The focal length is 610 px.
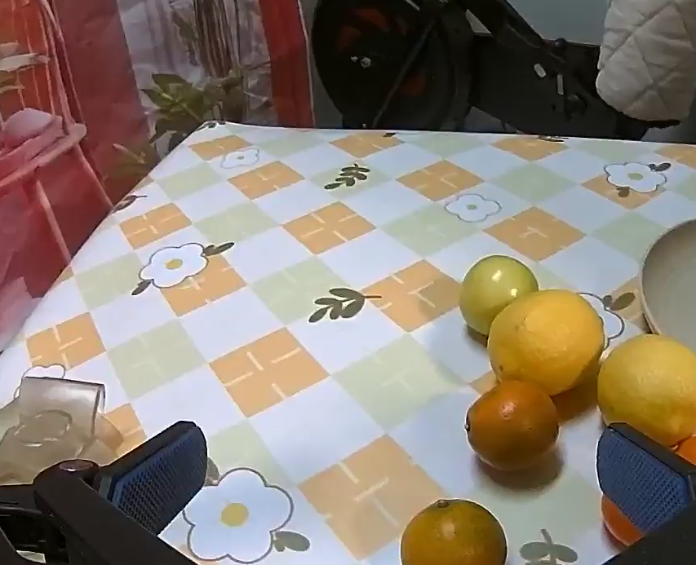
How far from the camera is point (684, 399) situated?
0.245 metres

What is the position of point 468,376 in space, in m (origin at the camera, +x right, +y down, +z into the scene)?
(0.067, 0.053, 0.336)

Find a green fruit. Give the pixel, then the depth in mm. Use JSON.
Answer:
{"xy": [498, 293], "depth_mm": 332}

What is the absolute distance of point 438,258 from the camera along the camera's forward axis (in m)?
0.425

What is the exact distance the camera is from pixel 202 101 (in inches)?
41.21

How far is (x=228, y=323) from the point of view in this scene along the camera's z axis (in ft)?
1.304

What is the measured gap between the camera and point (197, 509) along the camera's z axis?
28.8 cm

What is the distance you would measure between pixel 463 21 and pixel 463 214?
2.937 feet

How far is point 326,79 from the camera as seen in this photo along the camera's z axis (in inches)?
59.47

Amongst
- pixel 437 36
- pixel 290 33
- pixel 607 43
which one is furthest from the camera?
pixel 437 36

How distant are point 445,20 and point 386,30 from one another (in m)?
0.159

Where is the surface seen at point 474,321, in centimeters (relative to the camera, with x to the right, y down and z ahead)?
(7.2, 2.2, 34.4)

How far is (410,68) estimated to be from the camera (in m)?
1.317

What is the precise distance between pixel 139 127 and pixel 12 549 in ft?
3.285

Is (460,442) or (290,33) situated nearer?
(460,442)

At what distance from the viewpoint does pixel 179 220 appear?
51.0 cm

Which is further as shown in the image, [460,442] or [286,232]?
[286,232]

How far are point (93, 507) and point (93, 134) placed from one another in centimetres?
94.8
